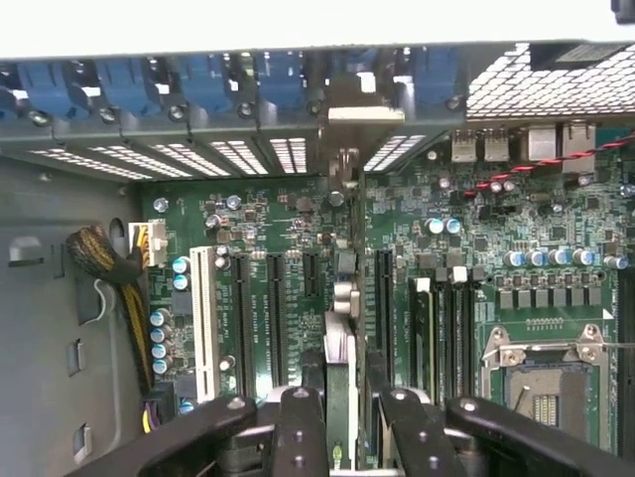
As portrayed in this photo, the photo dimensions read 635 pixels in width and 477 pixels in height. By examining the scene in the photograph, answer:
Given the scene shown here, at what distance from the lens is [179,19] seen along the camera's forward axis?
0.238ft

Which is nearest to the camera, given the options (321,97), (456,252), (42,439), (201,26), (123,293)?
(201,26)

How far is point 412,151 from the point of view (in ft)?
0.53

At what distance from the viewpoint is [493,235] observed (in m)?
0.23

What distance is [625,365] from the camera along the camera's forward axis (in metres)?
0.23

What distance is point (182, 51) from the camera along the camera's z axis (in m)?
0.07

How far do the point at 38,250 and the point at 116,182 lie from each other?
0.07 meters

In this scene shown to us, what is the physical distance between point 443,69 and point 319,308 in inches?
6.05

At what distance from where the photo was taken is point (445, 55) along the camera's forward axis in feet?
0.32

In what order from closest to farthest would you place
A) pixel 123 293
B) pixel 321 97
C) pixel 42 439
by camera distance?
pixel 321 97 → pixel 42 439 → pixel 123 293

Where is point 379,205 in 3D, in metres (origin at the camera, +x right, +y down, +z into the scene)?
(0.036, -0.022, 0.225)

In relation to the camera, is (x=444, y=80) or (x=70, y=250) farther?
(x=70, y=250)

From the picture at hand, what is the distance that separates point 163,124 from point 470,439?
4.68 inches

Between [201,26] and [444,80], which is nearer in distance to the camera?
[201,26]

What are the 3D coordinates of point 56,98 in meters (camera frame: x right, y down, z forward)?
(-0.069, -0.038, 0.102)

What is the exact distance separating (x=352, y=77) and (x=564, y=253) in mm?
177

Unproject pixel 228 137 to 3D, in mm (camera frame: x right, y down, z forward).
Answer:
(-28, -33, 123)

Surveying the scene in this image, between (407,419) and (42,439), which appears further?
(42,439)

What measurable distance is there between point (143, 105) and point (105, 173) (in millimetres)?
87

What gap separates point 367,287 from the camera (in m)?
0.22

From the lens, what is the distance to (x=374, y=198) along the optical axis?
224 millimetres

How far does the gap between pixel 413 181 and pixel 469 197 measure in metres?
0.03

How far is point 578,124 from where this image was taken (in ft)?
0.64
